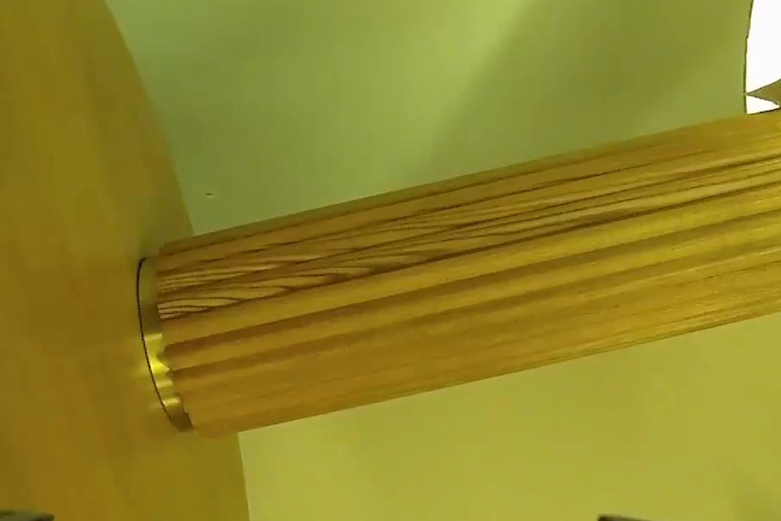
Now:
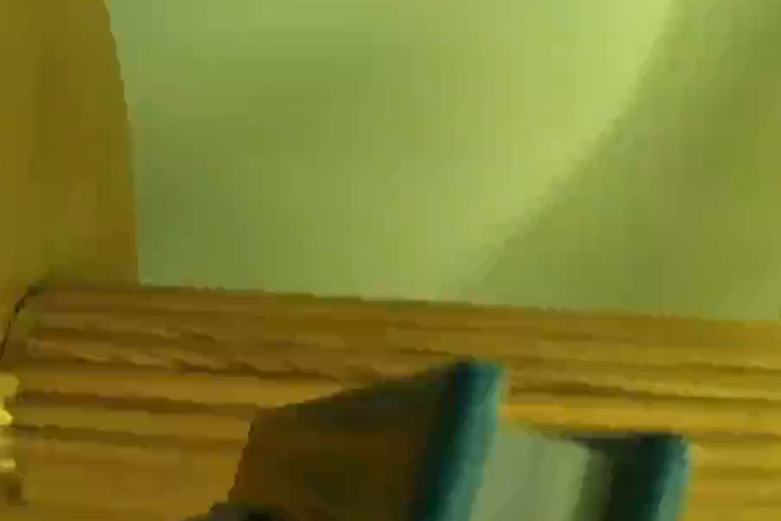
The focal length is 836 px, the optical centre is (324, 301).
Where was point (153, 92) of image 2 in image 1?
[139, 39]
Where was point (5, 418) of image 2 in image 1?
[161, 367]
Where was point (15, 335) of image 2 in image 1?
[145, 301]
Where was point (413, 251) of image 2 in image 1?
[403, 108]
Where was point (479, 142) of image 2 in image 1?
out of view
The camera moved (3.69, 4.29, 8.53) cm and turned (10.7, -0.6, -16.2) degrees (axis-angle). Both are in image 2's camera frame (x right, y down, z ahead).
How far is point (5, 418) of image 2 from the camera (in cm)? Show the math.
In image 1: (161, 367)
Lens distortion: small
Corrected for the turn = (161, 367) rotated by (-10.7, 0.6, 16.2) degrees = (131, 477)
Disparity in x = 131 - 5 = 126 px
Pixels from centre = 131 - 324 = -193 px
Depth = (focal length * move right - pixels from centre * move ahead) / disparity = (836 * 3.69 - (-193) * 8.53) / 126 = (3084.84 - (-1646.29)) / 126 = 4731.13 / 126 = 37.5 cm
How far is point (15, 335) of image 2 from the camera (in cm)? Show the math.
In image 1: (145, 301)
Lens distortion: small
Corrected for the turn = (145, 301) rotated by (-10.7, 0.6, 16.2) degrees = (137, 407)
Disparity in x = 137 - 15 = 122 px
Pixels from centre = 137 - 324 = -187 px
Depth = (focal length * move right - pixels from centre * move ahead) / disparity = (836 * 3.69 - (-187) * 8.53) / 122 = (3084.84 - (-1595.11)) / 122 = 4679.95 / 122 = 38.4 cm
